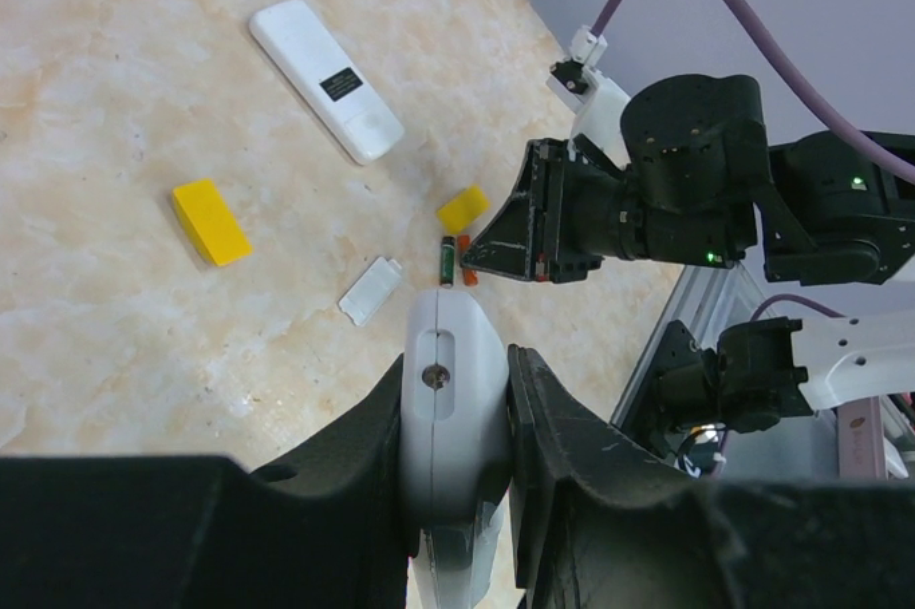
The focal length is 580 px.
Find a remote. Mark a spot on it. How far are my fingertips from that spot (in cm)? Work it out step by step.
Where the fingertips would meet: pixel (470, 363), depth ≈ 14.9 cm
Remote: pixel (292, 36), depth ≈ 42.8 cm
Forward = object depth - fingertip depth = 42.8 - 14.9 = 27.9 cm
Right of the fingertips ≈ -13.2 cm
Down from the fingertips ≈ -20.6 cm
Straight-line distance = √(forward² + right² + down²) = √(27.9² + (-13.2)² + (-20.6)²) = 37.1 cm
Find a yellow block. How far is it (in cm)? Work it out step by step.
Position in the image: (206, 217)
Edge pixels: (186, 185), (232, 262)
Size in the image = √((232 - 186)² + (262 - 185)²) = 90 px
Physical size ≈ 5.3 cm
Distance from the camera = focal length × physical size / size in the image = 580 × 5.3 / 90 = 34.2 cm
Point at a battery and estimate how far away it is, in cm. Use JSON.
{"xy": [446, 240], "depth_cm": 48.4}
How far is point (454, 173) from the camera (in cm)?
51.5
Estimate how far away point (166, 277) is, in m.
0.338
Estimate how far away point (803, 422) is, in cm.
78.2
